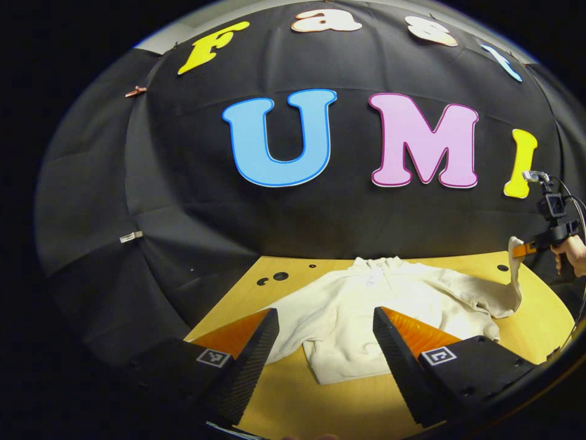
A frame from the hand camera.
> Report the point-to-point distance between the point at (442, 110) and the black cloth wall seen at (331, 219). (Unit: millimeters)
523 millimetres
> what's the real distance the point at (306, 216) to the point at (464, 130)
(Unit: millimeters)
589 millimetres
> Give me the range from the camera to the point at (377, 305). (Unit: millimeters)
409 millimetres
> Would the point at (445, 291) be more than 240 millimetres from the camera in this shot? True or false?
True
